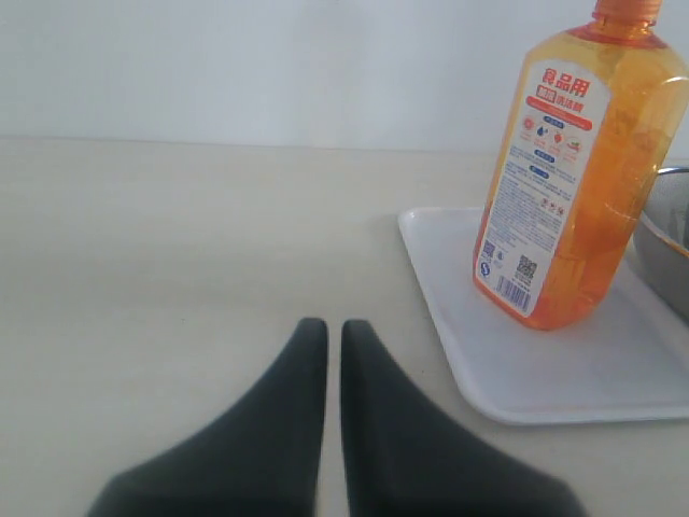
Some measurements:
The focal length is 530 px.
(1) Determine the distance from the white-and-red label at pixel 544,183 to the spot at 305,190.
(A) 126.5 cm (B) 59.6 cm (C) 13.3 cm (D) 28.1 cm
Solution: D
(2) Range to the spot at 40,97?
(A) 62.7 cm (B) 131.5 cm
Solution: A
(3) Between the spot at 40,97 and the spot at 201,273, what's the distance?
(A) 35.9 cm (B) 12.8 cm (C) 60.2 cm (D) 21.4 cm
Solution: A
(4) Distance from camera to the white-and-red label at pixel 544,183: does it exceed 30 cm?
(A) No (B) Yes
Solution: B
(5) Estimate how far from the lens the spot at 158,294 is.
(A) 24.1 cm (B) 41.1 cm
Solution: B
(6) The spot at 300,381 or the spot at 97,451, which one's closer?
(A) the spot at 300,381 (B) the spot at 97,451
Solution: A
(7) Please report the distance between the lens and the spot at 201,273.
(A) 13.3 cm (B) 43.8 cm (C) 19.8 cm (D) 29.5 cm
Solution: B
